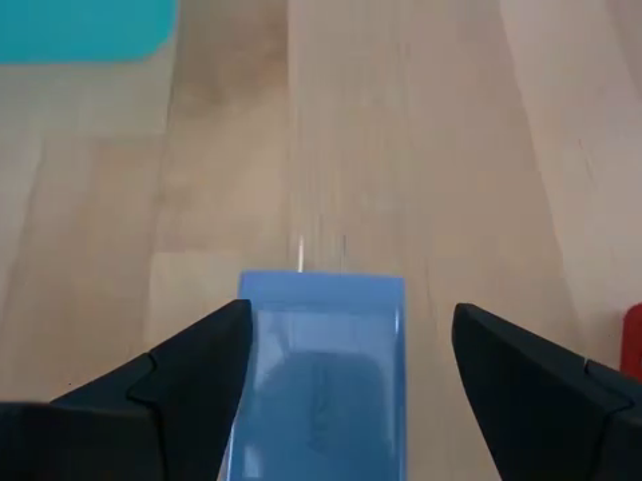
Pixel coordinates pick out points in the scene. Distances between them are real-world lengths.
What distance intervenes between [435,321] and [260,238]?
64 millimetres

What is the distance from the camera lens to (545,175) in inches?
6.19

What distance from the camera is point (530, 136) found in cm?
16.3

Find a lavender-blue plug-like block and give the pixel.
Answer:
(320, 361)

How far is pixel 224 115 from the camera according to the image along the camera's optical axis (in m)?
0.166

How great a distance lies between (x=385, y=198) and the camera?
0.154 metres

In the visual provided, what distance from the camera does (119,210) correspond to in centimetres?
15.1

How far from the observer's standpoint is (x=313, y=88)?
0.559 feet

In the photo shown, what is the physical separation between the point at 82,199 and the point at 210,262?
54 millimetres

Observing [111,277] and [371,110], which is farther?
[371,110]

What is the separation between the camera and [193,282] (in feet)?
0.465

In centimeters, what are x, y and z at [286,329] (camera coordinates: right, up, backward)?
(-0.8, -2.1, -10.4)

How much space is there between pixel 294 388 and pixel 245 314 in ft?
0.067

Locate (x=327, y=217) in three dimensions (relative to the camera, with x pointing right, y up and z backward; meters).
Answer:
(0.002, 0.008, -0.151)

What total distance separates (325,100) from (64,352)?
0.127 meters

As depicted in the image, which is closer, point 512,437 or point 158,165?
point 512,437

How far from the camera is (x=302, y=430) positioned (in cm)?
9.5

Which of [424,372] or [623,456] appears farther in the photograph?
[424,372]
